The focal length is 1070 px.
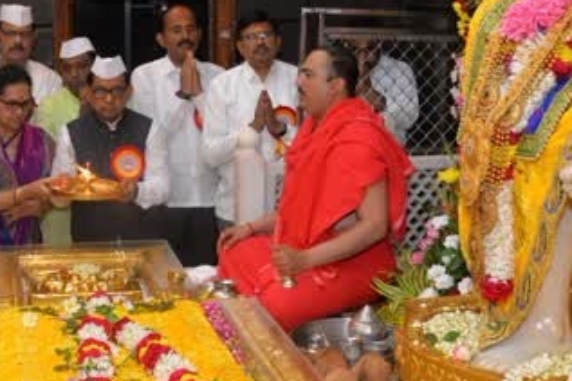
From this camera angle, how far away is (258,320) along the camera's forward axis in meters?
4.38

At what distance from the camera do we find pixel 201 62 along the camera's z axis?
7.66m

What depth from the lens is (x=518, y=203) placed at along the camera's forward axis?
12.7ft

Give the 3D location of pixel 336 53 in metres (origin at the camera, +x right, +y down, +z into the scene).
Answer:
(0.23, -0.64, 4.98)

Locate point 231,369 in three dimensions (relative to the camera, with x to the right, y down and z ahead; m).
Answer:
(-0.19, 0.62, 3.82)

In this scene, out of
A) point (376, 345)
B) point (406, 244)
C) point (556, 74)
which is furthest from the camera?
point (406, 244)

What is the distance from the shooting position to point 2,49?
6.48 metres

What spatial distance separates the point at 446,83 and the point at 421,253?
2985mm

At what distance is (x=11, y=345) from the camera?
3.93 metres

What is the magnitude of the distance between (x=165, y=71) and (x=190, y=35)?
0.35 m

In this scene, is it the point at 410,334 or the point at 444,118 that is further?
the point at 444,118

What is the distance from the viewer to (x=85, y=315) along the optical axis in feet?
13.6

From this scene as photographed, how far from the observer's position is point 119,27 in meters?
8.32

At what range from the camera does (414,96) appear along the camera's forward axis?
733 cm

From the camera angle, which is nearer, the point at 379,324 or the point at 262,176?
the point at 379,324

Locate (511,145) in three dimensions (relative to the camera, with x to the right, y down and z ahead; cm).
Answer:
(78, -16, 383)

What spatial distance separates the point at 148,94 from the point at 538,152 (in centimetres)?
368

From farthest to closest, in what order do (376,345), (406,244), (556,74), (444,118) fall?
(444,118), (406,244), (376,345), (556,74)

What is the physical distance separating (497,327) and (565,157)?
719mm

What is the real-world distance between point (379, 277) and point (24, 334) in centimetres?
180

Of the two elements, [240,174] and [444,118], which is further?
[444,118]

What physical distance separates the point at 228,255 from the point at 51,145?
122 centimetres

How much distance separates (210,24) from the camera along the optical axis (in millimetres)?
8369
